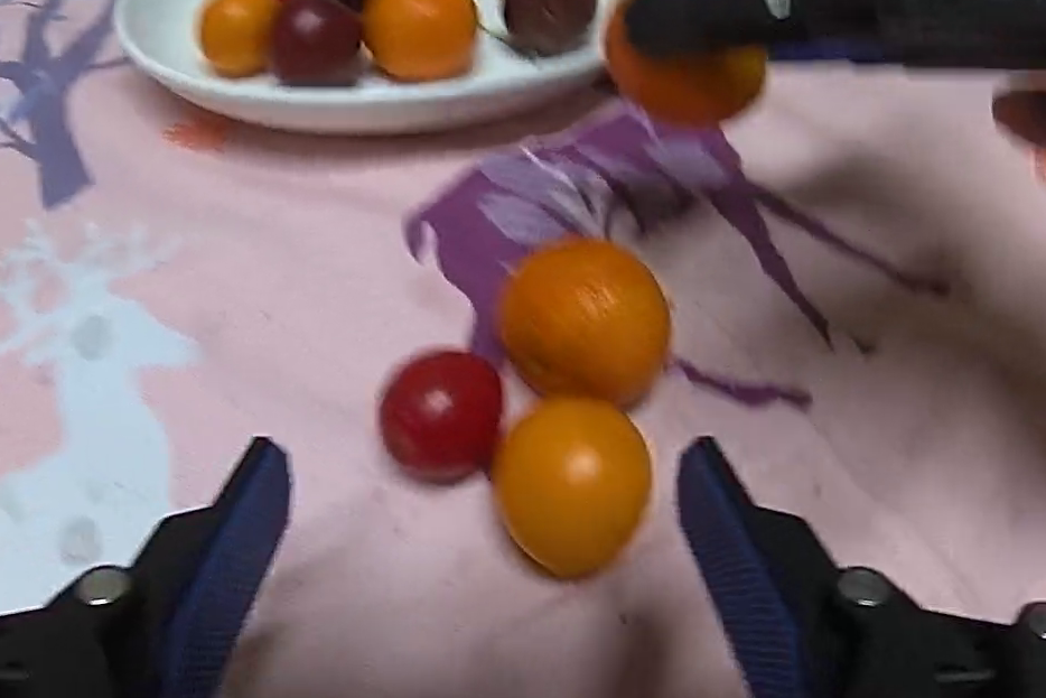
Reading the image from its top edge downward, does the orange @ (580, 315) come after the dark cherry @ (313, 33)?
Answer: yes
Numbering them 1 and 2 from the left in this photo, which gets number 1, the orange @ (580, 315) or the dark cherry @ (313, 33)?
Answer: the dark cherry
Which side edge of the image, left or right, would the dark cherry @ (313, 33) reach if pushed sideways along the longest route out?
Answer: right
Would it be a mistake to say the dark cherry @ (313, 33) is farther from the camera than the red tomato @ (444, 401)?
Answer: no
